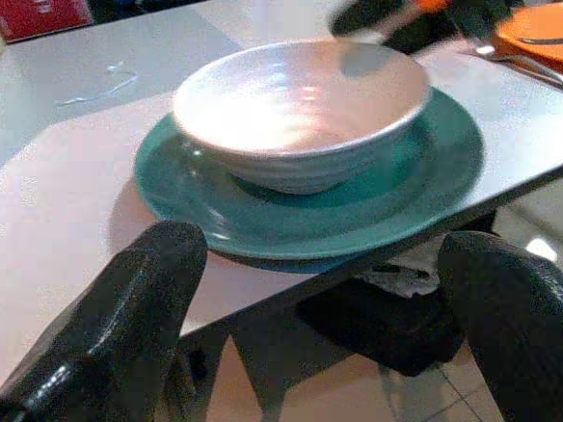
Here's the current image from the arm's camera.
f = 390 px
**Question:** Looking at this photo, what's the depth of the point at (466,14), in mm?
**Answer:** 216 mm.

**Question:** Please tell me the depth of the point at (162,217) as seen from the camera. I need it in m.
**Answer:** 0.221 m.

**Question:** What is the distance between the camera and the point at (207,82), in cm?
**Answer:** 26.6 cm.

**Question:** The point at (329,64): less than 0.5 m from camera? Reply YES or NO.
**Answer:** YES.

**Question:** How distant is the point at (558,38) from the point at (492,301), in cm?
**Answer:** 48.2 cm.

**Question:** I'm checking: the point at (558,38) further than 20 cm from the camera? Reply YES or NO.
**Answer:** YES.

